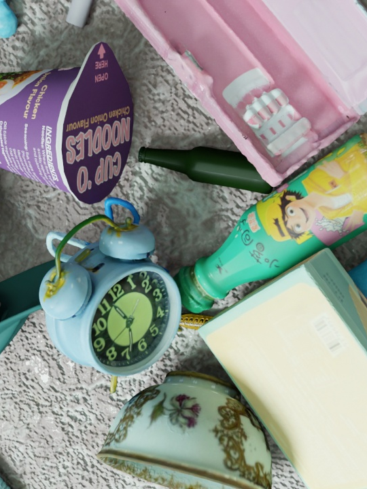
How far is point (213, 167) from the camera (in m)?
0.54
